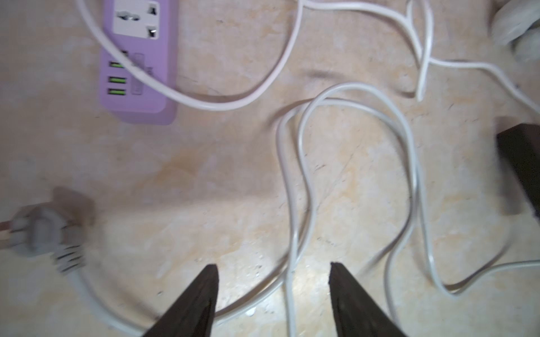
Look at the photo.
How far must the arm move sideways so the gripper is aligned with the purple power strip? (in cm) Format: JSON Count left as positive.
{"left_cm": 11.0}
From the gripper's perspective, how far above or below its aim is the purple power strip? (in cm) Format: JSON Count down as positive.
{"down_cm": -10.9}
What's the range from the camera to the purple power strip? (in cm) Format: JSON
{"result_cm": 16.1}
